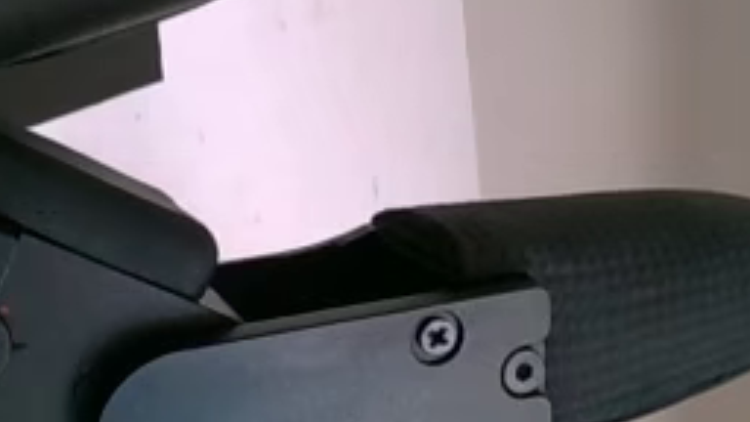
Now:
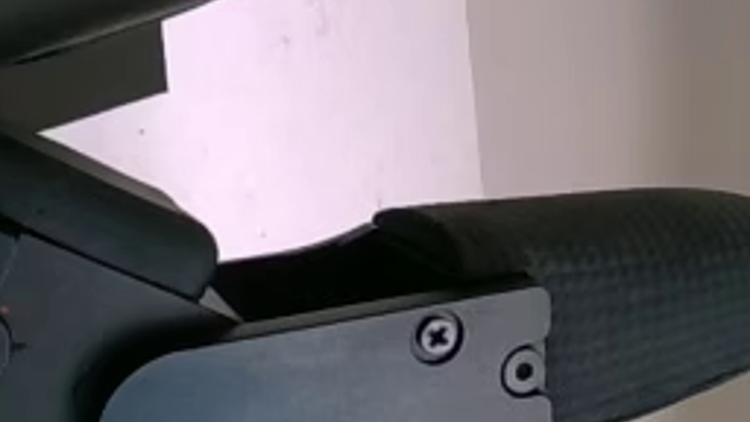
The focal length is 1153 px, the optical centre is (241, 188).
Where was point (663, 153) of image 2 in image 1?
[657, 136]
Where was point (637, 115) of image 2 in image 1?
[631, 98]
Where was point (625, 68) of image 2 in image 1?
[620, 51]
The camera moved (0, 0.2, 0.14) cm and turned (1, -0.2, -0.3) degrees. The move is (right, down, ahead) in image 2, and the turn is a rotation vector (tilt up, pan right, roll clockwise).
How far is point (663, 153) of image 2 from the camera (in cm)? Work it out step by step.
In image 1: (657, 136)
Lens distortion: small
Without the rotation = (657, 136) rotated by (-1, 0.2, 0.3) degrees = (662, 158)
Shift in y = 158 − 153 = 5 px, too small to triangulate
Depth by eye ≈ 39.7 cm
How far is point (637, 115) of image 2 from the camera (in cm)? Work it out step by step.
In image 1: (631, 98)
Lens distortion: small
Without the rotation = (631, 98) rotated by (-1, 0.2, 0.3) degrees = (635, 120)
Shift in y = 120 − 115 = 5 px, too small to triangulate
Depth by eye ≈ 39.7 cm
